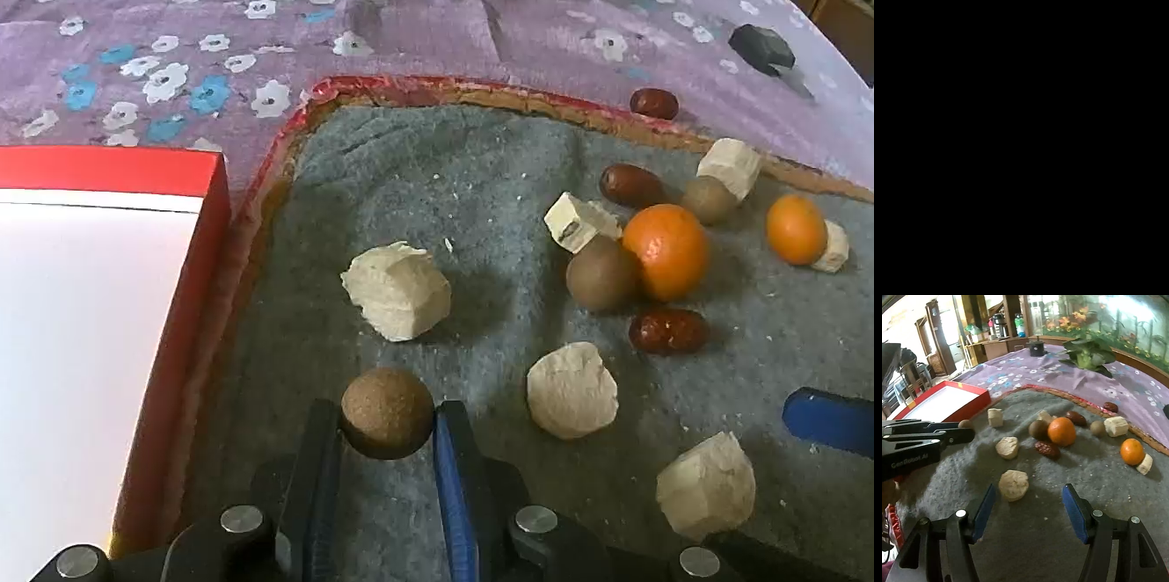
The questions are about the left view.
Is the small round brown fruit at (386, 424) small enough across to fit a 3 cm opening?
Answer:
Yes
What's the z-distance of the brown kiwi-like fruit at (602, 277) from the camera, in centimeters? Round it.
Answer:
About 16 cm
